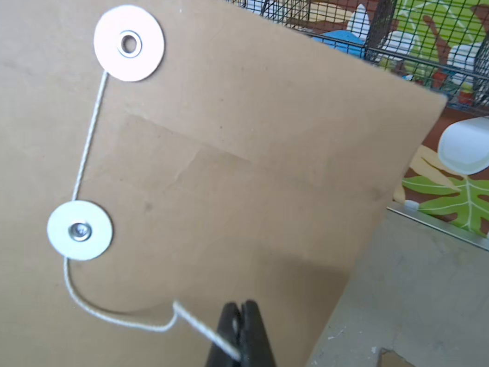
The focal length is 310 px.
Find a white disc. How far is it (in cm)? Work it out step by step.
Pixel: (129, 41)
Opposite edges: (97, 58), (160, 27)
Apparent span = sqrt((160 - 97)^2 + (58 - 27)^2) = 70 px
True span: about 2.6 cm
Distance = focal length * true span / apparent span = 310 * 2.6 / 70 = 11.5 cm
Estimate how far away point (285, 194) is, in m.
0.12
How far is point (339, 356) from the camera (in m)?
0.40
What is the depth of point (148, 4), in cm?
11.4
